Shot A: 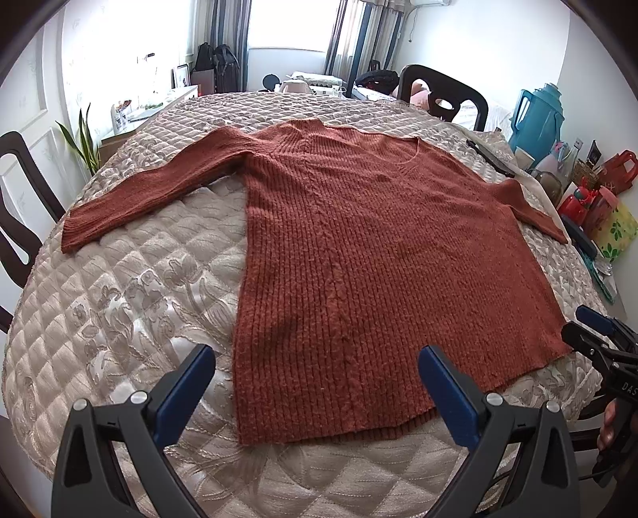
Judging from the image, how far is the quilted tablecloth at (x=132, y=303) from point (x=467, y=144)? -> 69.7 centimetres
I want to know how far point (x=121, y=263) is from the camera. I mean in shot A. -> 14.1 centimetres
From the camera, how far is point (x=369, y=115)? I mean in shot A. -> 43.3 centimetres
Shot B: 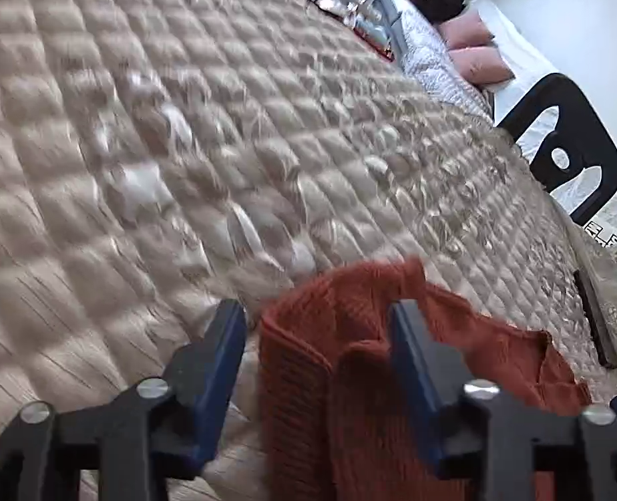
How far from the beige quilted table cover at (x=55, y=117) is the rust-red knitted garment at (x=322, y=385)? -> 14.6 centimetres
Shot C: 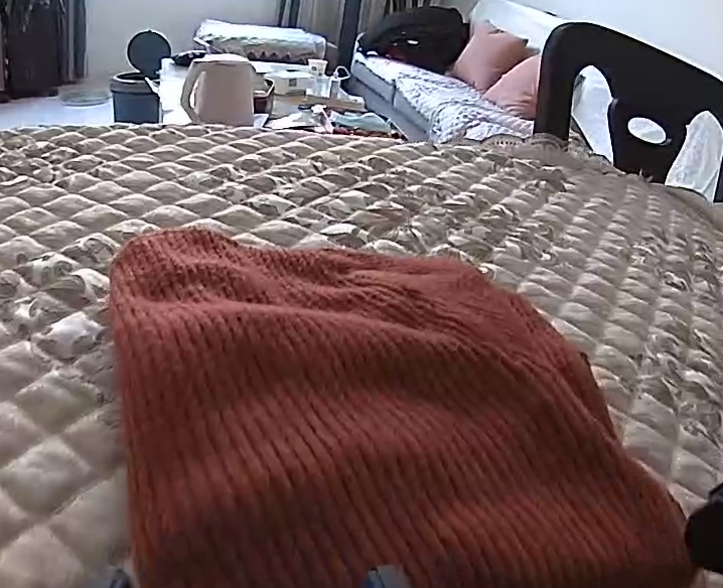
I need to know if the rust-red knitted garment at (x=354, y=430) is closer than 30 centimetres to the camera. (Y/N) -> Y
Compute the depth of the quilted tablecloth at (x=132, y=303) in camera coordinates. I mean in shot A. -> 12.7 centimetres
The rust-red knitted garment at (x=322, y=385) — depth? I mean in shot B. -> 13.6 centimetres
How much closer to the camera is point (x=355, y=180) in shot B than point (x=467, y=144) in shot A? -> 20.9 centimetres
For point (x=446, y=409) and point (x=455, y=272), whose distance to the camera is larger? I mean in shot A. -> Point (x=455, y=272)
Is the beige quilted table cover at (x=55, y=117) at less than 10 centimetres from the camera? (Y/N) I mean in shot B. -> N
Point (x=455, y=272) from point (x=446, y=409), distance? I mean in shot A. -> 12.8 centimetres
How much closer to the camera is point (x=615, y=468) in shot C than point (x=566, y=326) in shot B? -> 22.5 centimetres
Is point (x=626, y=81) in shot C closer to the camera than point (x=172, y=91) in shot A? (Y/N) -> Y
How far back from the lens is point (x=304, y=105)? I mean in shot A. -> 42.5 centimetres
